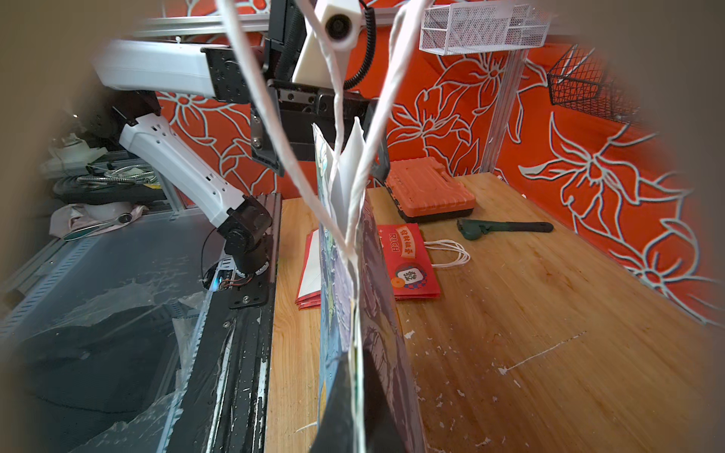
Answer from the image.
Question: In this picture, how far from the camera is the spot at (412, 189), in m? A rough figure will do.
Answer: 0.70

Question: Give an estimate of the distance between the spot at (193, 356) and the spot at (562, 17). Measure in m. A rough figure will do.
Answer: 0.97

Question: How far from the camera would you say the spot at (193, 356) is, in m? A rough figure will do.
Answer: 0.41

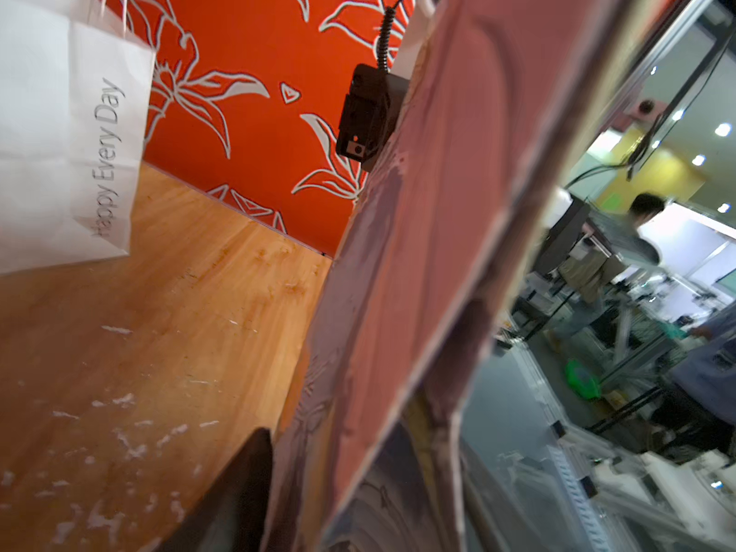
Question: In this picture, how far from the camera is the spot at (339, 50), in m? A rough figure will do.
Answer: 0.61

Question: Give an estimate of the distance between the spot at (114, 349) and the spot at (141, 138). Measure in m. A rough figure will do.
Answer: 0.24

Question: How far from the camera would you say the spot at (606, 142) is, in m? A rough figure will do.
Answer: 0.66

